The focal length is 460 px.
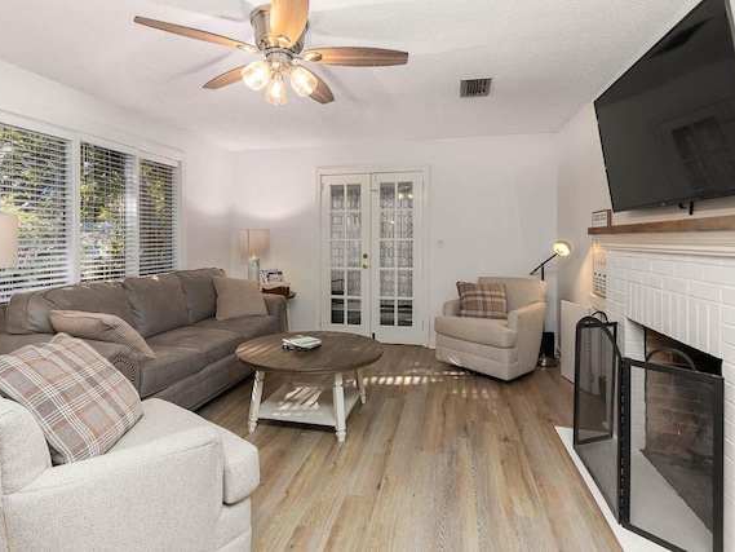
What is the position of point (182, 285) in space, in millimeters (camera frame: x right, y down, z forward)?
(-1685, 83, 4118)

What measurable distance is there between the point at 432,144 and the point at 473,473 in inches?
149

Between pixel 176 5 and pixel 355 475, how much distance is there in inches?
99.1

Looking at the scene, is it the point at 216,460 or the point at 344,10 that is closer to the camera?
the point at 216,460

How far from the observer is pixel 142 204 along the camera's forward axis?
4249 millimetres

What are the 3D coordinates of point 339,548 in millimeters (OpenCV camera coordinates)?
(-112, 1061, 1778)

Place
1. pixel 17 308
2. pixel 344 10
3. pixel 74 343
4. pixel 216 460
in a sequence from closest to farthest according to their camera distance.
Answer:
pixel 216 460 < pixel 74 343 < pixel 344 10 < pixel 17 308

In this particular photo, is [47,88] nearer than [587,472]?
No

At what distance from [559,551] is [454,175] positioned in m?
4.05

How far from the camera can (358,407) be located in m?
3.27

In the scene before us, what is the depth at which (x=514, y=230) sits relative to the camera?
5107 millimetres

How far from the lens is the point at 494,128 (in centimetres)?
474

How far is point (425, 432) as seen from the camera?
2.89m

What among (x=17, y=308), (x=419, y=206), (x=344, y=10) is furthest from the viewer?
(x=419, y=206)

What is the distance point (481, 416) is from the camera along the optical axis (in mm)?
3160

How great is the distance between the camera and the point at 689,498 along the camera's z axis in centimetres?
192

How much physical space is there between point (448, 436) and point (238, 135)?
374 centimetres

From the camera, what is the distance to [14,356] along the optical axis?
1.53 meters

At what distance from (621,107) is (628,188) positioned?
459mm

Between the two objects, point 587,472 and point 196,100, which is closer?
point 587,472

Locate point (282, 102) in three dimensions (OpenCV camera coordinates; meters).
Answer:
(-0.44, -0.89, 2.35)

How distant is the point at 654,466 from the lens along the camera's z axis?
6.82ft

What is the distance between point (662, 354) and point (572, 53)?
186cm
